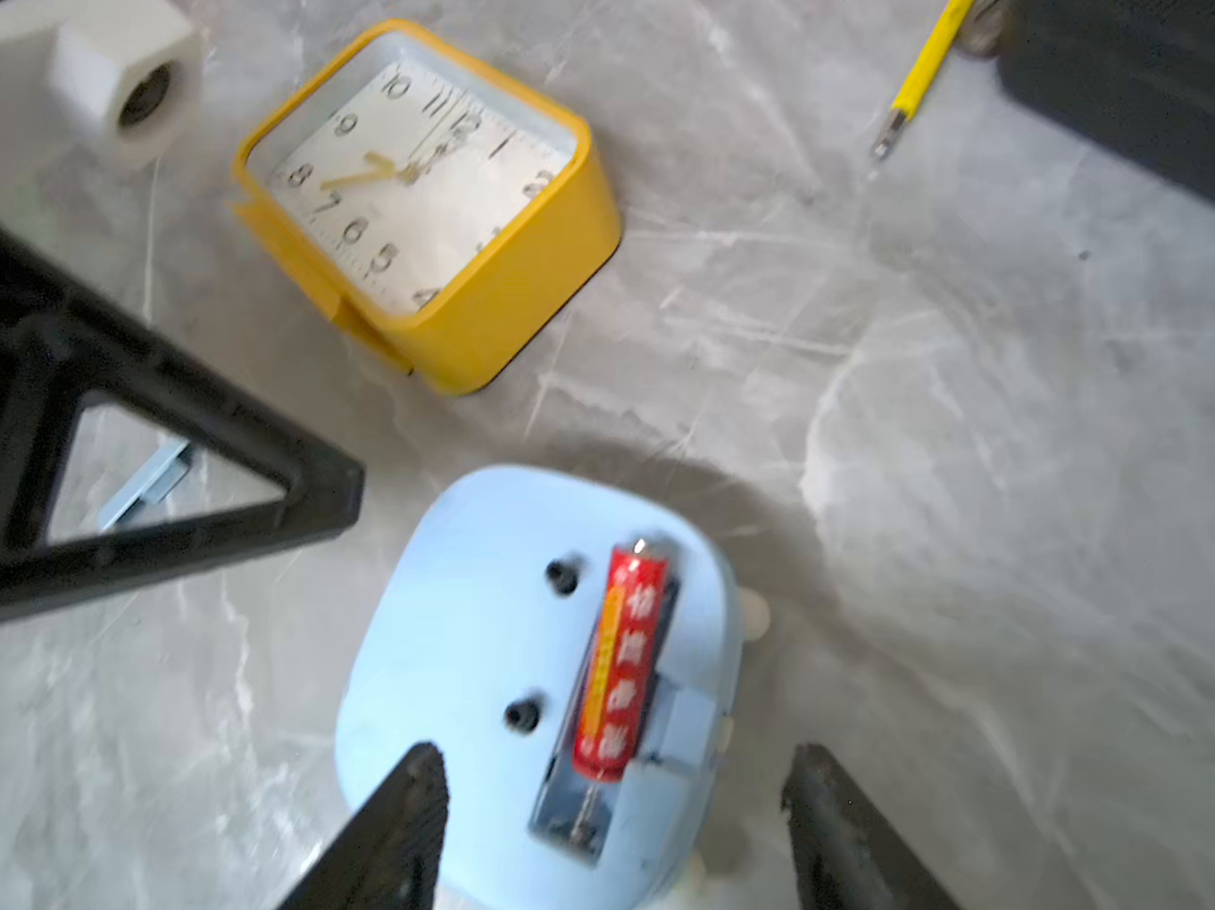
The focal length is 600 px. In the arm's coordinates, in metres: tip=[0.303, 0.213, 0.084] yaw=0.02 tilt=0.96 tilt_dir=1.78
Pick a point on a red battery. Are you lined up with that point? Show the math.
Red battery: at (619, 660)
Going straight down, the gripper lands at: (659, 775)
Error right in the picture: about -0.007 m
Error up in the picture: about 0.020 m
Picture right, in the arm's axes = (cos(yaw), sin(yaw)) = (cos(0.02), sin(0.02)) = (1.000, 0.020)
Picture up, in the arm's axes = (-sin(yaw), cos(yaw)) = (-0.020, 1.000)
Move = error right * picture right + error up * picture up = -0.007 * (1.000, 0.020) + 0.020 * (-0.020, 1.000) = (-0.007, 0.020) m
Target = tip + move = (0.303, 0.213) + (-0.007, 0.020) = (0.296, 0.233) m
Length of the move = sqrt((-0.007)^2 + 0.020^2) = 0.021 m
Lined up (within 0.02 m)? 0.021 >= 0.02, so no
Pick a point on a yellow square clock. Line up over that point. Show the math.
Yellow square clock: at (434, 207)
Going straight down, the gripper lands at: (659, 775)
Error right in the picture: about -0.082 m
Error up in the picture: about 0.176 m
Picture right, in the arm's axes = (cos(yaw), sin(yaw)) = (cos(0.02), sin(0.02)) = (1.000, 0.020)
Picture up, in the arm's axes = (-sin(yaw), cos(yaw)) = (-0.020, 1.000)
Move = error right * picture right + error up * picture up = -0.082 * (1.000, 0.020) + 0.176 * (-0.020, 1.000) = (-0.086, 0.174) m
Target = tip + move = (0.303, 0.213) + (-0.086, 0.174) = (0.217, 0.387) m
Length of the move = sqrt((-0.086)^2 + 0.174^2) = 0.194 m
Lined up before the move (within 0.02 m)? 0.194 >= 0.02, so no
